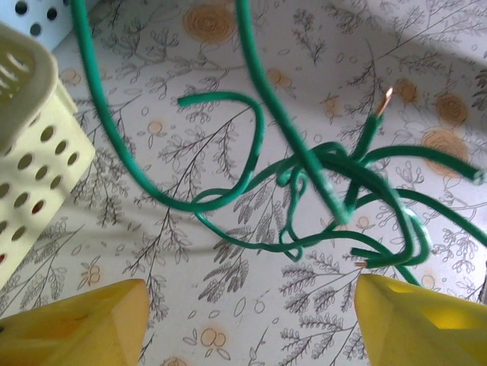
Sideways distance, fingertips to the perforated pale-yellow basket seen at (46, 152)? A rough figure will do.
Left by 0.09 m.
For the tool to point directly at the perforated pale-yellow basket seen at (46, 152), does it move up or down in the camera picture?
Up.
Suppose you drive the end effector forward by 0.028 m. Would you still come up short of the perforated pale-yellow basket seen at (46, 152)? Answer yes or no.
Yes.
